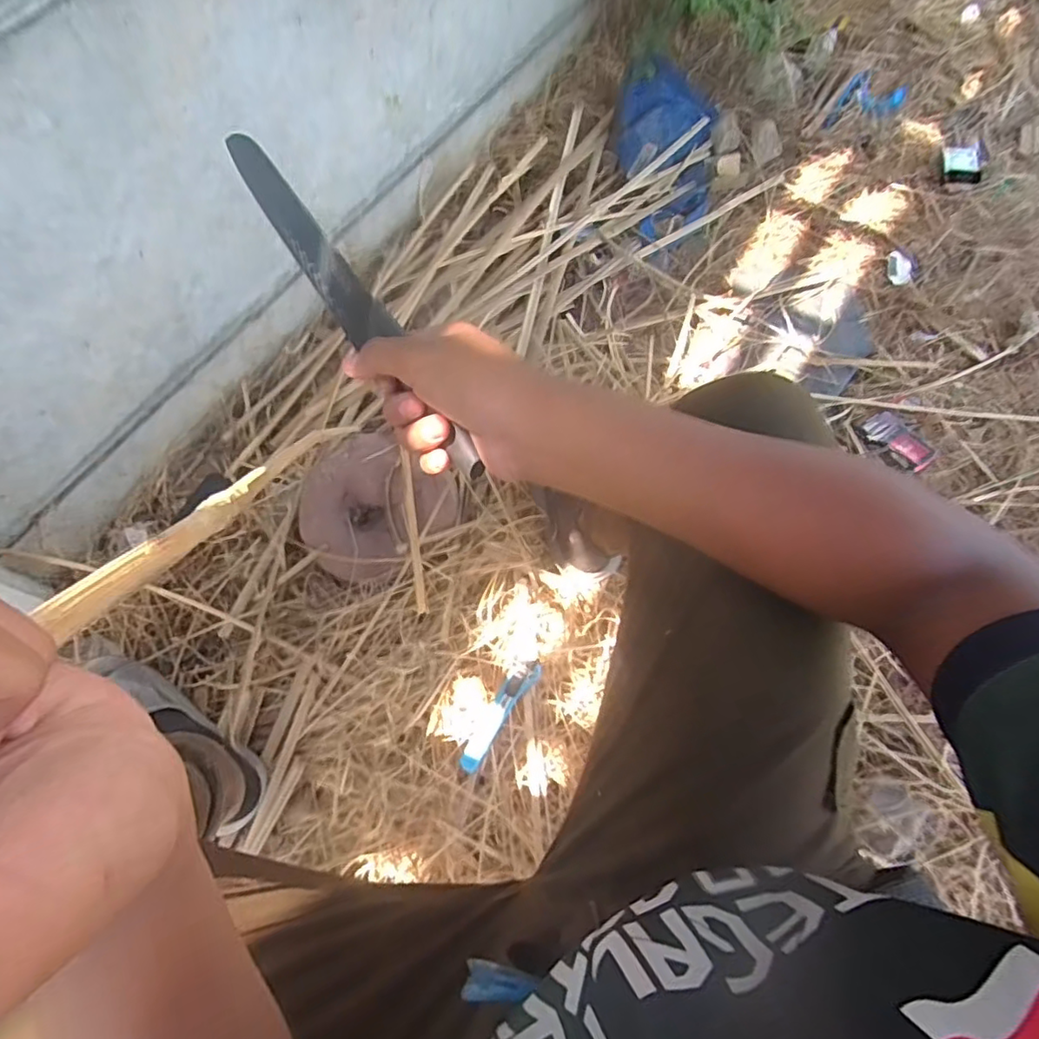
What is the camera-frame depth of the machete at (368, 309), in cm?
38.0
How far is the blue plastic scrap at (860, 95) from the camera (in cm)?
118.2
